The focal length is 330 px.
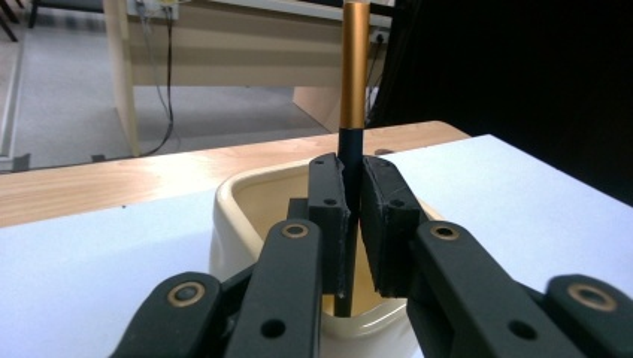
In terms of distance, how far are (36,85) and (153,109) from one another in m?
0.695

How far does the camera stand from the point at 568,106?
3.326 ft

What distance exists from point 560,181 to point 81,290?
59.2 cm

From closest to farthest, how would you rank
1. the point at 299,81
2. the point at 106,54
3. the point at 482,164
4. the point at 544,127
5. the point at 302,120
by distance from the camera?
the point at 482,164 < the point at 544,127 < the point at 299,81 < the point at 302,120 < the point at 106,54

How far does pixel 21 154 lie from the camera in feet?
4.442

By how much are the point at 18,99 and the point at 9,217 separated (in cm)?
202.8

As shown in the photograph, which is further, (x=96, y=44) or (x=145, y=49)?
(x=96, y=44)

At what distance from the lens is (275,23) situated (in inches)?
58.28

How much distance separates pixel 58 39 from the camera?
100.68 inches

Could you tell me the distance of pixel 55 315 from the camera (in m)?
0.180

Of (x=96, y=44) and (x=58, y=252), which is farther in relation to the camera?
(x=96, y=44)

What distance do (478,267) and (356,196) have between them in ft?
0.167

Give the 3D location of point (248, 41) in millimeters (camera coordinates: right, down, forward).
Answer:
(-307, -625, 1461)

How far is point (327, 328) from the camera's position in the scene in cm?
7.8

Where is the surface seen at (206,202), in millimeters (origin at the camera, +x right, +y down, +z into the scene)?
(-97, 20, 285)

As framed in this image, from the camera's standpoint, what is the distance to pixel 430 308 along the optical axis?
7.0 cm

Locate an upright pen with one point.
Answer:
(354,90)

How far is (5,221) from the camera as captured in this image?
0.246 metres
